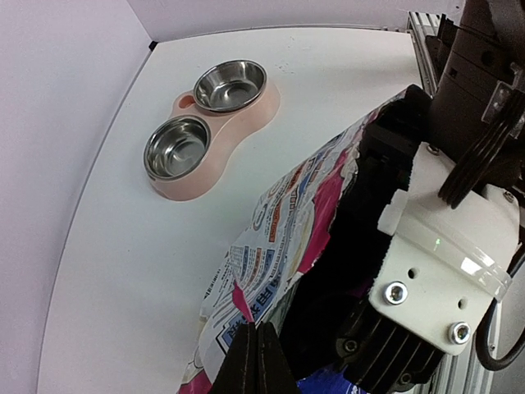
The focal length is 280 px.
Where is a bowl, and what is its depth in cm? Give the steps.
Position in the image: (230, 85)
Endpoints: (194, 98), (266, 74)
Size in the image = sqrt((266 - 194)^2 + (98 - 74)^2) = 76 px
Real size: about 13.9 cm
Distance from the camera = focal length * real size / size in the image = 280 * 13.9 / 76 = 51.2 cm
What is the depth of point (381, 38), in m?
0.532
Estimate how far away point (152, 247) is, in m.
0.462
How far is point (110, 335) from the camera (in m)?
0.413
